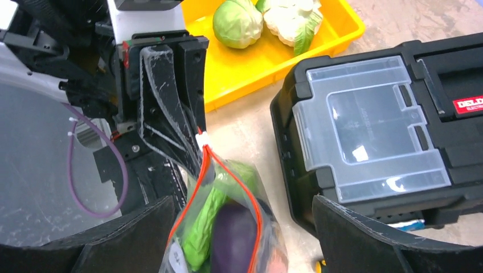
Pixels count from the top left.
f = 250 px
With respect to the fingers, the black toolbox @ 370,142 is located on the right.
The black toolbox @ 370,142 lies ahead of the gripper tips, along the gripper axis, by 88 mm.
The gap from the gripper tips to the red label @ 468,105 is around 252 mm.
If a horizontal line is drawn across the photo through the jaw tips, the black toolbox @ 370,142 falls above it.
